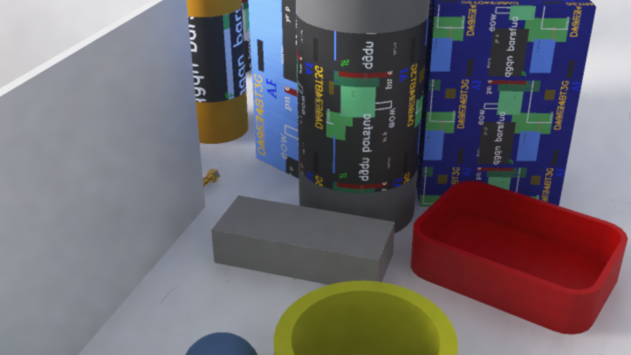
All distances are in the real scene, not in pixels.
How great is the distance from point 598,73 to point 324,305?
20.76 inches

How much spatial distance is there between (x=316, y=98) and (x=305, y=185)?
74 mm

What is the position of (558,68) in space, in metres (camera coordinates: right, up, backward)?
(0.169, 0.076, -0.524)

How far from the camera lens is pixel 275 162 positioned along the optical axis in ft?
2.08

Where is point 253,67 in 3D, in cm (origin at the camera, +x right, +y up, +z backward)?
(-4.9, 8.7, -60.9)

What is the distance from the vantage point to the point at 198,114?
26.10 inches

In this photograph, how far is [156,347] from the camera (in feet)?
1.49

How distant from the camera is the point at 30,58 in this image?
1.853 ft

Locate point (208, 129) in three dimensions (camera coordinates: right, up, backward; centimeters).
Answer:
(-9.3, 4.2, -66.9)

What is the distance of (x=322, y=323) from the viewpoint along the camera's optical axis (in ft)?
1.40

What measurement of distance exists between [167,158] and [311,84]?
109 mm

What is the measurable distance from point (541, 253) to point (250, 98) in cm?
34.6

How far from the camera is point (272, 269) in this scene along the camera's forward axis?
51.2 centimetres

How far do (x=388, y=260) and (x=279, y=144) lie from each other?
154 mm

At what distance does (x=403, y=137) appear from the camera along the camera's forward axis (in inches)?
20.35

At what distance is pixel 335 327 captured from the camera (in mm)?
432

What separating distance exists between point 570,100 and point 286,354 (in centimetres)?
28.8

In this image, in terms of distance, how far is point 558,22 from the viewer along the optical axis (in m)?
0.51
